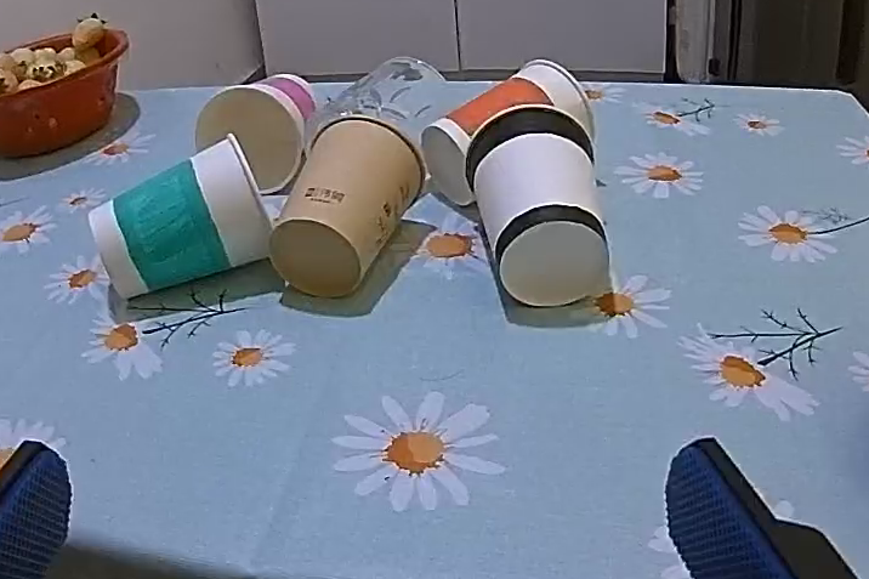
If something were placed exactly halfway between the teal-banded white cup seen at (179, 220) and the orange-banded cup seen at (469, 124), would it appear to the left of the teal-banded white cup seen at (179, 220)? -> No
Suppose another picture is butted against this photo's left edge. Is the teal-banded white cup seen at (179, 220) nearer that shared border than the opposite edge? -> Yes
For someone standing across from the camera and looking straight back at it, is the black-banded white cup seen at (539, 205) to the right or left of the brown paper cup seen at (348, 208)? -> Left
